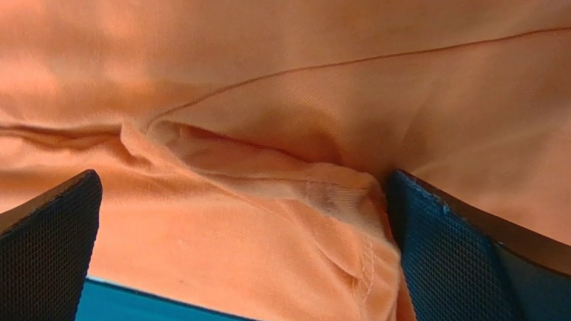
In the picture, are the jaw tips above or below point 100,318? Above.
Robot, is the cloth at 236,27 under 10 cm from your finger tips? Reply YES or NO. YES.
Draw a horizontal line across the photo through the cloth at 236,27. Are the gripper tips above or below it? Below.
